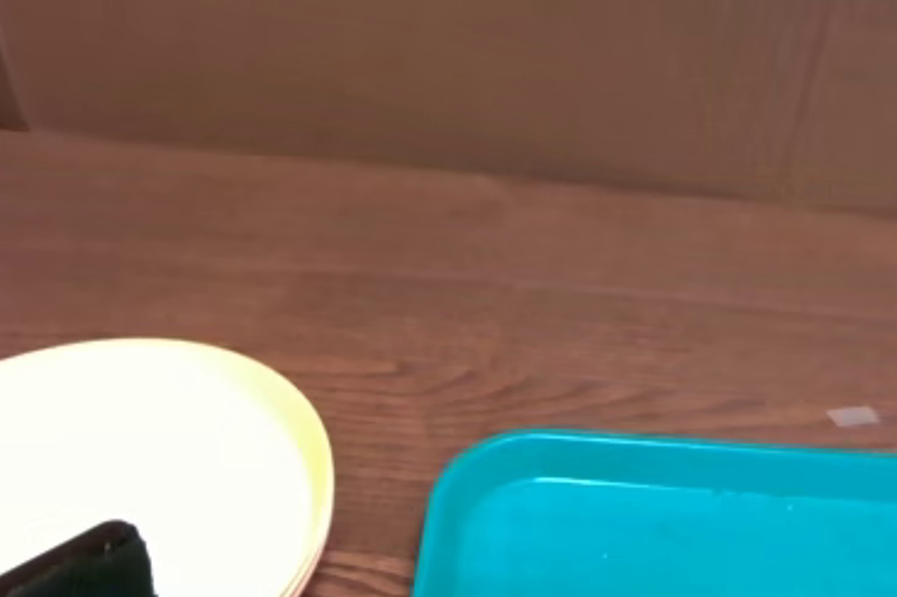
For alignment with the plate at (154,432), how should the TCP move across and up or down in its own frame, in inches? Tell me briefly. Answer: The gripper should go 6.3in to the left and 5.1in down.
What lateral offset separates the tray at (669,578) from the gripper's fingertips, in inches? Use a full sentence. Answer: The sideways correction needed to align the end effector with the tray at (669,578) is 2.0in to the right.
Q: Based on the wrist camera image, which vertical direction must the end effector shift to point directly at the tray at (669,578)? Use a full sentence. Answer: For pointing at the tray at (669,578), the required shift in the wrist image is down.
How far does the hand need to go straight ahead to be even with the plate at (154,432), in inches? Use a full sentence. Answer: Ignoring sideways offset, the plate at (154,432) is ahead of the fingertips along the tool axis by 7.9in.
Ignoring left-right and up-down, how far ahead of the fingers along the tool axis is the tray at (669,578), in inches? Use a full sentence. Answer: For the fingertips to be even with the tray at (669,578), the arm must advance 5.8in.
